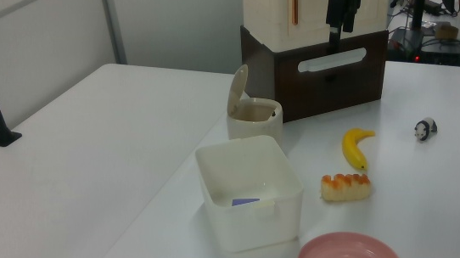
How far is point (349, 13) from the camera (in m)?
1.12
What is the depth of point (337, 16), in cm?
102.1
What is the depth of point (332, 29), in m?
1.05
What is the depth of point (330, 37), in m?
1.07
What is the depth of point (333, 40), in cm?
106.6
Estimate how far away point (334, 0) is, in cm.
101.1
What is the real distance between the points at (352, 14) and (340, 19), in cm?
9.7
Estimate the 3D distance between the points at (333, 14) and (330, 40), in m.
0.05
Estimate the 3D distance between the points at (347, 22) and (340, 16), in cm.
9.8
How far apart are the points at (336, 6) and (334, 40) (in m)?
0.07
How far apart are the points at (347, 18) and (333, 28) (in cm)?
10.0
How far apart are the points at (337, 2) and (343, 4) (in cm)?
3.8
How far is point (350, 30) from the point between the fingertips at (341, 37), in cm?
4.4
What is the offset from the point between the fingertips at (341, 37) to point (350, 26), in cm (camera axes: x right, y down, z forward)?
2.3, -3.1, 2.3
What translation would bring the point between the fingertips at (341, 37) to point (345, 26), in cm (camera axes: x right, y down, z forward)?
1.5, -3.3, 2.8
